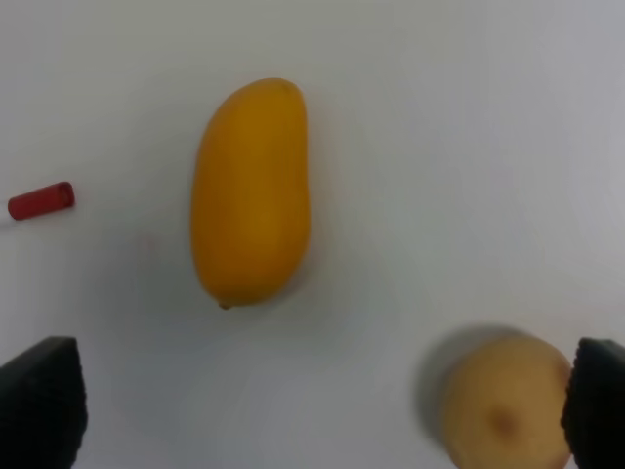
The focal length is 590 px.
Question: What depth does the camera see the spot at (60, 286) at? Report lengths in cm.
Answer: about 38.4 cm

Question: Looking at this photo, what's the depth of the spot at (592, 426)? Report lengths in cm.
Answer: about 11.3 cm

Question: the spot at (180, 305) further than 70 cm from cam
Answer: no

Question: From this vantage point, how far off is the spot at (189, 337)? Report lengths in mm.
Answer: about 363 mm

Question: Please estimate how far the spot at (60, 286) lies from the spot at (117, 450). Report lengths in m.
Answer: about 0.110 m

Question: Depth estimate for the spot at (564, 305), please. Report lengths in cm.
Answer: about 30.9 cm

